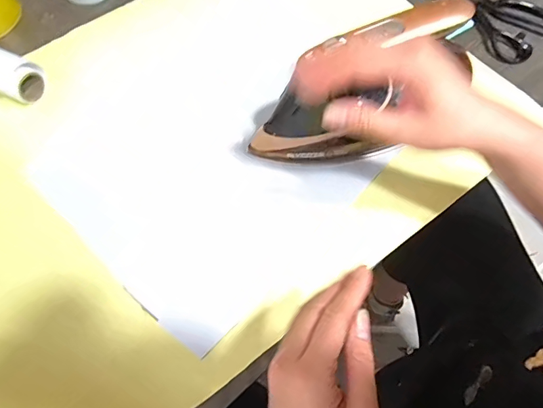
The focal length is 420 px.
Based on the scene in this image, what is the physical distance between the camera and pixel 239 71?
530 millimetres

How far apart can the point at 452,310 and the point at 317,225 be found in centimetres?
24.6

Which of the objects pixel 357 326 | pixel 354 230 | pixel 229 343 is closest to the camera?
pixel 357 326

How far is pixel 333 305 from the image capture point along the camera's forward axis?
27.5cm

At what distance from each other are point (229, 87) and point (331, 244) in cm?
22.6

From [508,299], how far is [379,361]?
574mm

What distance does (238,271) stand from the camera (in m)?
0.456

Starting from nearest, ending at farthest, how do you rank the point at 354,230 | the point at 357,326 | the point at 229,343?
1. the point at 357,326
2. the point at 229,343
3. the point at 354,230

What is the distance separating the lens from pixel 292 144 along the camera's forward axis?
0.464 metres

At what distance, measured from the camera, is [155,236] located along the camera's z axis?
0.463 m

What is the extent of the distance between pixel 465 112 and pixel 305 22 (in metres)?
0.347

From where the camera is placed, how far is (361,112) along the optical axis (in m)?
0.296

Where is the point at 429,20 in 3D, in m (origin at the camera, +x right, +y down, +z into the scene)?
(0.145, -0.168, 0.385)

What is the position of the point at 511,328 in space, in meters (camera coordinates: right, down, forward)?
(0.313, 0.162, 0.539)

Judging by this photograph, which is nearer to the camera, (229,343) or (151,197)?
(229,343)

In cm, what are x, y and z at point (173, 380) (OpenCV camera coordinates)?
(-8.9, 16.1, 38.9)

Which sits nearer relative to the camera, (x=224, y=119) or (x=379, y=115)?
(x=379, y=115)

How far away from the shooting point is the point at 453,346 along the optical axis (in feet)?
1.529

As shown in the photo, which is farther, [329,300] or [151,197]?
[151,197]

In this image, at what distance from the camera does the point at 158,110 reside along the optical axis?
508 millimetres

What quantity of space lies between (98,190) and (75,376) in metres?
0.192

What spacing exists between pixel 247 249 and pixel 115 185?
16.3 cm

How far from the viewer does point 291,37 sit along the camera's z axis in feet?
1.862
